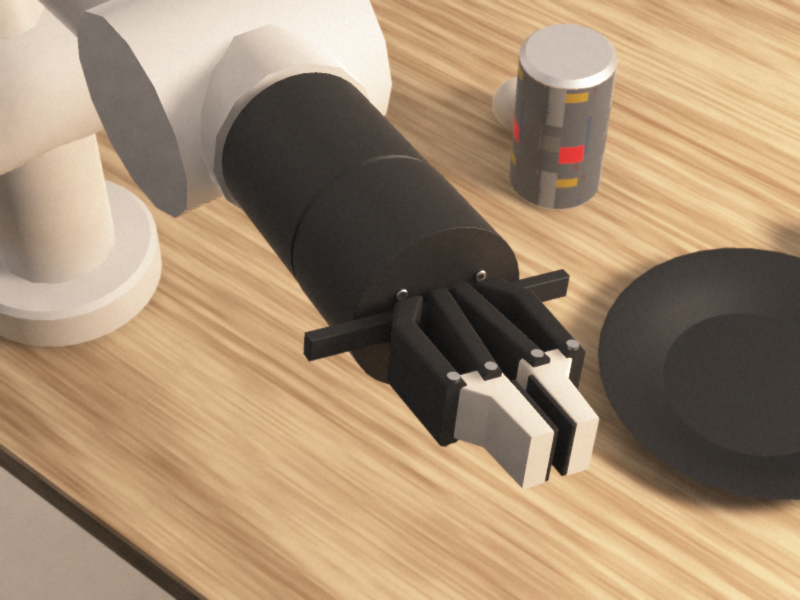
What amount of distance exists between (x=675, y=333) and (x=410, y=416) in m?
0.188

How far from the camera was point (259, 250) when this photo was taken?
1069 millimetres

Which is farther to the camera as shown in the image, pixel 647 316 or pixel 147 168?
pixel 647 316

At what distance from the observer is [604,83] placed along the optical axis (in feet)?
3.320

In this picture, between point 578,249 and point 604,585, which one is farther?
point 578,249

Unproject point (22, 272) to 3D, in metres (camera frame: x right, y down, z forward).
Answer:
(-0.247, -0.018, 0.999)

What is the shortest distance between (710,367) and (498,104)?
26.4cm

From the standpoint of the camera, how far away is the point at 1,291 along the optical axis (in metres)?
0.997

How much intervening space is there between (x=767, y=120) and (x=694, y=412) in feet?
0.963

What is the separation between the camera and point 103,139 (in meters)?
1.143

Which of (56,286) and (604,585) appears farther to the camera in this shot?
(56,286)

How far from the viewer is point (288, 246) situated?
0.606 meters

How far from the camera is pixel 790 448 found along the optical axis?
954mm

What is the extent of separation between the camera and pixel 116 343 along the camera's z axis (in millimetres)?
1013

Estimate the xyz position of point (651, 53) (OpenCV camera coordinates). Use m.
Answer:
(0.199, -0.195, 1.210)

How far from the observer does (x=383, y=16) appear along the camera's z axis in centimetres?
123.9

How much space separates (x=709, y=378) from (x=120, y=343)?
38.7 cm
